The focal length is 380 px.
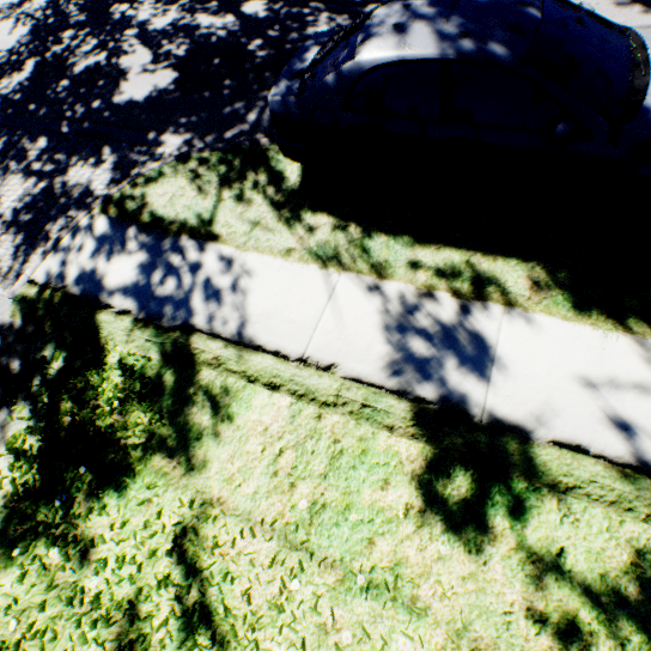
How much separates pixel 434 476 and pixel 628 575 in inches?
56.6

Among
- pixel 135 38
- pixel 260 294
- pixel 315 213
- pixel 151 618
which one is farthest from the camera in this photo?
pixel 135 38

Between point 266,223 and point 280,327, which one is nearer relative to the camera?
point 280,327

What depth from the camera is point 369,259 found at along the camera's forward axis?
433cm

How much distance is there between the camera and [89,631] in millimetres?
3404

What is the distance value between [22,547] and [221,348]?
257 centimetres

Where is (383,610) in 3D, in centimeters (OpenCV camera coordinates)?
(45, 214, 297)

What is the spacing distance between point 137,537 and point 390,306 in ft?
10.5

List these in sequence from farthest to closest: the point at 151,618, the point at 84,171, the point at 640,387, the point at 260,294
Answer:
the point at 84,171 > the point at 260,294 > the point at 151,618 > the point at 640,387

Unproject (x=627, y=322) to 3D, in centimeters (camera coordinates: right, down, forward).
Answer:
(275, -3, 336)

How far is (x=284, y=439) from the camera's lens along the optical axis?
3735 mm

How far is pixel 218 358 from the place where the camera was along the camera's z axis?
4.22m

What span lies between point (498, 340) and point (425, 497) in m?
1.56

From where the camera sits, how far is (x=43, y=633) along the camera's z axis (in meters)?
3.46

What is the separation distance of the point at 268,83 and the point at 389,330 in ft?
17.8

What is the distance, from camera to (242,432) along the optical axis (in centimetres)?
387

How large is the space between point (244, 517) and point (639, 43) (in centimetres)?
592

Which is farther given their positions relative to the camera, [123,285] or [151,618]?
[123,285]

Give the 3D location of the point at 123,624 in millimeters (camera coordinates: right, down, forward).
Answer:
(-1653, 2455, 3363)

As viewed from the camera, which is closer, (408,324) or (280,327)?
(408,324)

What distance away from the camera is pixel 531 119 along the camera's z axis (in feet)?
10.9

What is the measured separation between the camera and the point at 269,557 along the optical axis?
3.32m

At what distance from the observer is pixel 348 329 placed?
13.1ft
